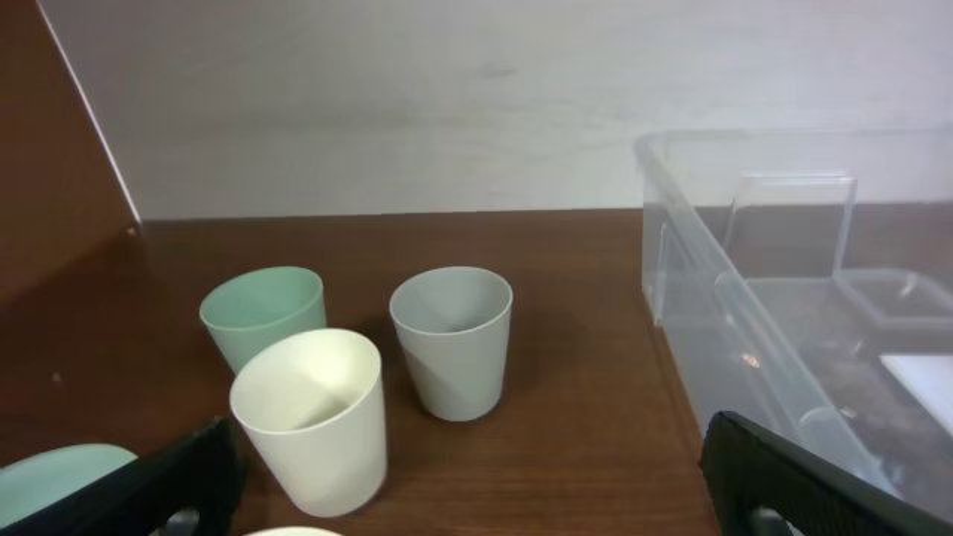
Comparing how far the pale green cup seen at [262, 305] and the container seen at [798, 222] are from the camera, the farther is the container.
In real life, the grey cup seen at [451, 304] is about 4 inches long.
